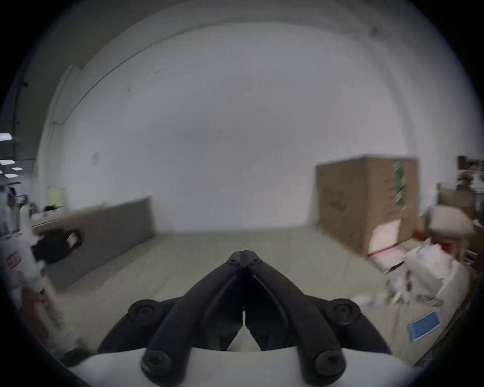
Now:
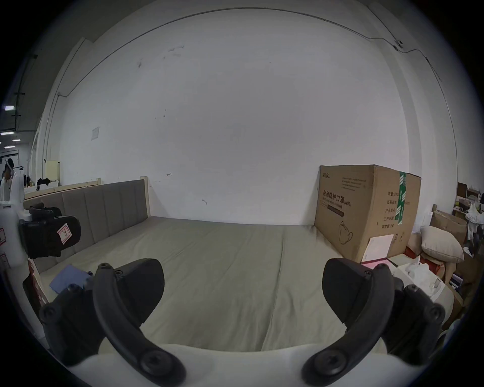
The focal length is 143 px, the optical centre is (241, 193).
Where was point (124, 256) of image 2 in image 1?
[135, 272]
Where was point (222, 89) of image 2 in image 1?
[211, 102]
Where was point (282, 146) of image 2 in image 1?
[276, 149]
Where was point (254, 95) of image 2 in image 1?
[243, 104]
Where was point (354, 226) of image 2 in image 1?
[356, 218]
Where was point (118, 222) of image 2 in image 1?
[126, 241]
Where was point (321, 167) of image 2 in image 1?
[317, 166]
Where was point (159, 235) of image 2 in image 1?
[167, 250]
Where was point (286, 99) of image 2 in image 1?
[274, 103]
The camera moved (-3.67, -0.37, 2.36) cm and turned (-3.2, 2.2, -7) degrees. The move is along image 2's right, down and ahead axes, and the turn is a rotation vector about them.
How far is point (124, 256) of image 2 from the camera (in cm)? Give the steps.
Match in image 1: (135, 272)
Lens distortion: too large to triangulate
Estimated depth: about 52.8 cm
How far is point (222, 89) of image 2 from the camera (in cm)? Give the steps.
Match in image 1: (211, 102)
Lens distortion: too large to triangulate
Estimated depth: about 98.2 cm
